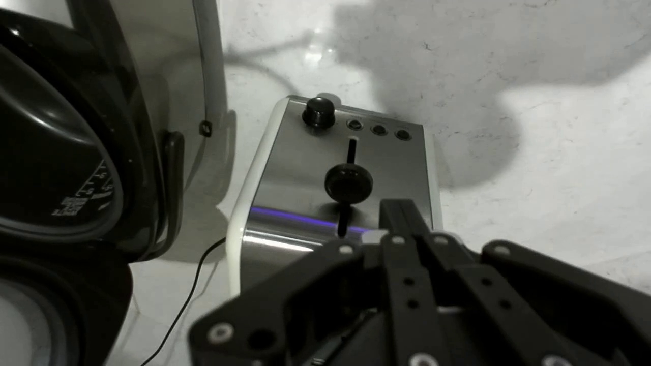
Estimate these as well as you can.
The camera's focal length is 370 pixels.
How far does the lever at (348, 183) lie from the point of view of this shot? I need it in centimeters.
Roughly 24.3 centimeters.
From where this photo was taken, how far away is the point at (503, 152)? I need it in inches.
15.6 inches, roughly.
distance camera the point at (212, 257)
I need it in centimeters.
That's 60.8 centimeters.
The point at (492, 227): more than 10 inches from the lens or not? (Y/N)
Y
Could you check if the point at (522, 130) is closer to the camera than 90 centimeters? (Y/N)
Y
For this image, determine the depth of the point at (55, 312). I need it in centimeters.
It's about 29.2 centimeters away.
